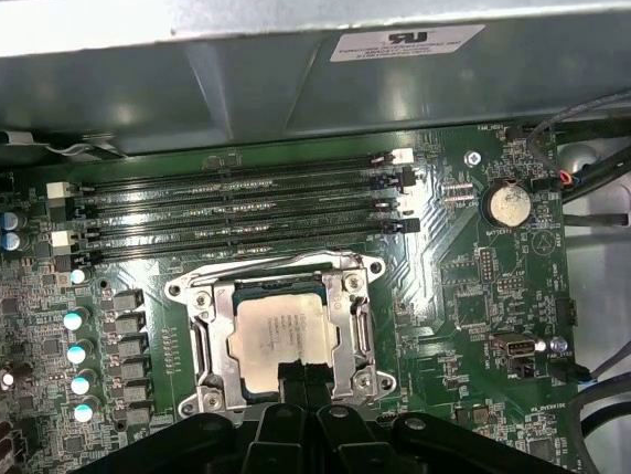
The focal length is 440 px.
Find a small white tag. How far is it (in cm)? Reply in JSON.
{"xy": [440, 40], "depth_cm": 9.5}
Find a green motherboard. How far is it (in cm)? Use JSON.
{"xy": [29, 246], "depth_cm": 19.9}
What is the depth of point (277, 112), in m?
0.149
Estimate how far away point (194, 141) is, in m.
0.191
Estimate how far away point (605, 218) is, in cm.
23.2
